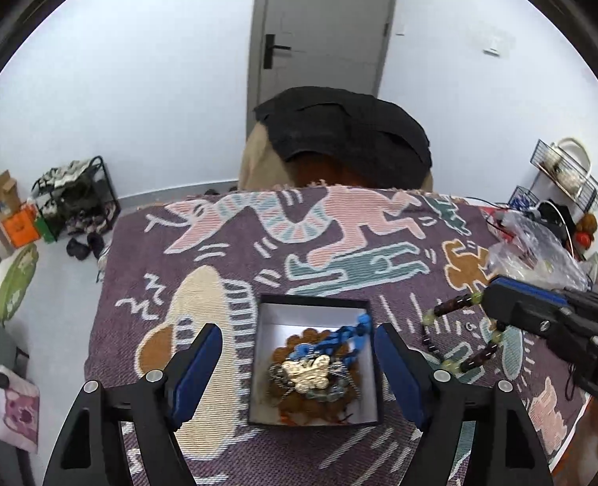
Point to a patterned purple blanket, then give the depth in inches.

(223, 239), 13.3 in

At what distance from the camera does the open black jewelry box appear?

8.6 in

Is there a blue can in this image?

no

